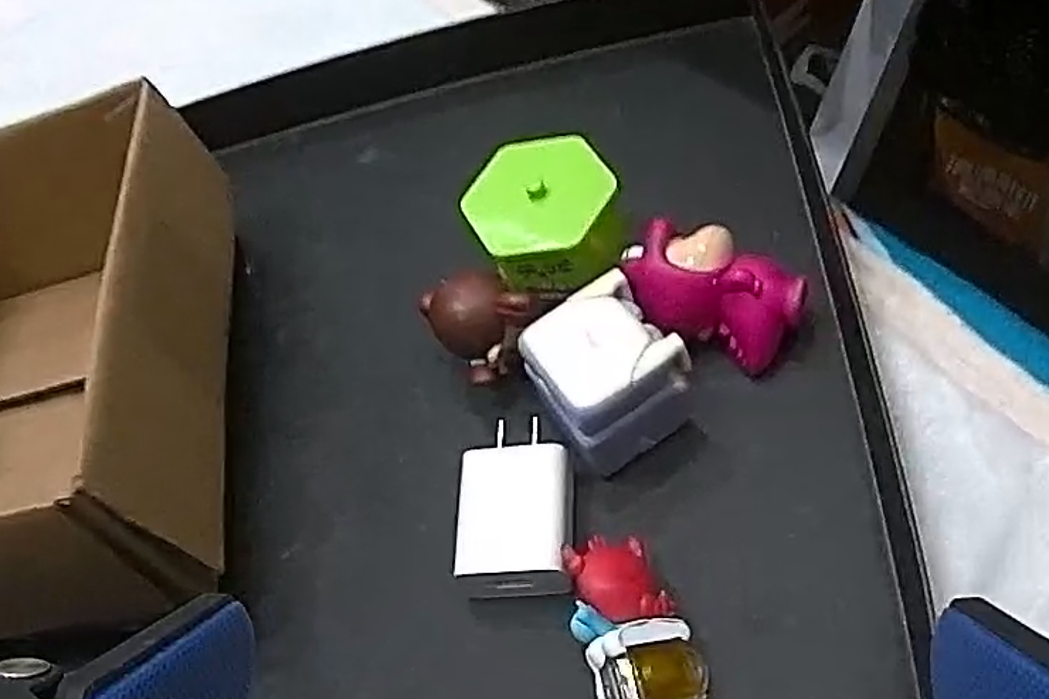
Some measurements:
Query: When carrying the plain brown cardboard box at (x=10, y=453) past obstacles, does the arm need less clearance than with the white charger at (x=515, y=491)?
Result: No.
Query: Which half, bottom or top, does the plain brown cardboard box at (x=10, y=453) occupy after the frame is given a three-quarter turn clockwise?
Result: Bottom.
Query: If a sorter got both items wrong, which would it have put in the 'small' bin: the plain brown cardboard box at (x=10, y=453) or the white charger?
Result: The plain brown cardboard box.
